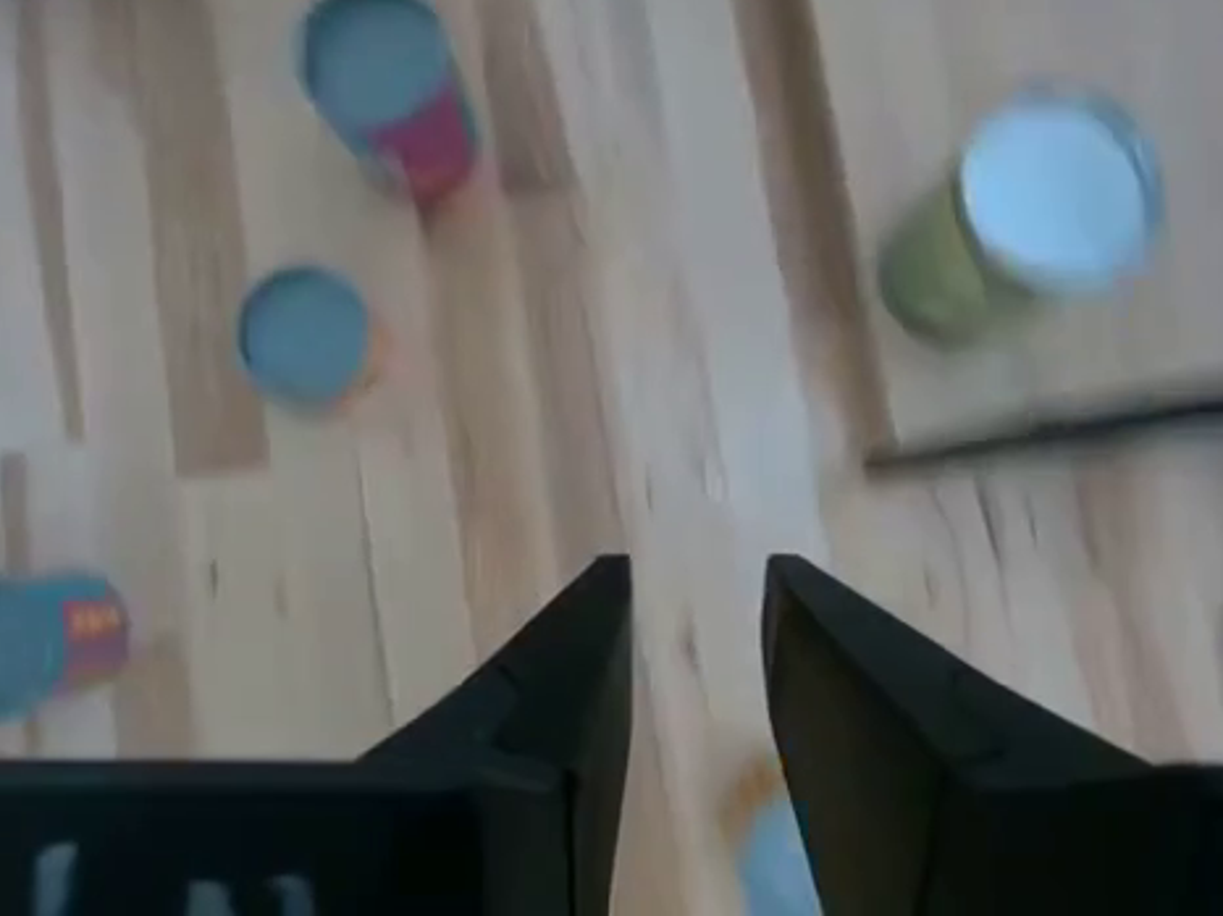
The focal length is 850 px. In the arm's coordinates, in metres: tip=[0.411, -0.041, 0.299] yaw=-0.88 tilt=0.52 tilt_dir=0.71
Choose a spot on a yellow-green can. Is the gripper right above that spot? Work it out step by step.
Yellow-green can: pixel (1024, 208)
Spot straight below the gripper: (656, 583)
Offset right in the image: about 0.118 m
Offset up in the image: about 0.122 m
Image right, in the arm's axes = (cos(yaw), sin(yaw)) = (cos(-0.88), sin(-0.88)) = (0.637, -0.771)
Image up, in the arm's axes = (-sin(yaw), cos(yaw)) = (0.771, 0.637)
Move = offset right * image right + offset up * image up = 0.118 * (0.637, -0.771) + 0.122 * (0.771, 0.637) = (0.169, -0.013) m
Target = tip + move = (0.411, -0.041) + (0.169, -0.013) = (0.580, -0.054) m
Length of the move = sqrt(0.169^2 + (-0.013)^2) = 0.169 m
Lined up (within 0.02 m)? 0.169 >= 0.02, so no
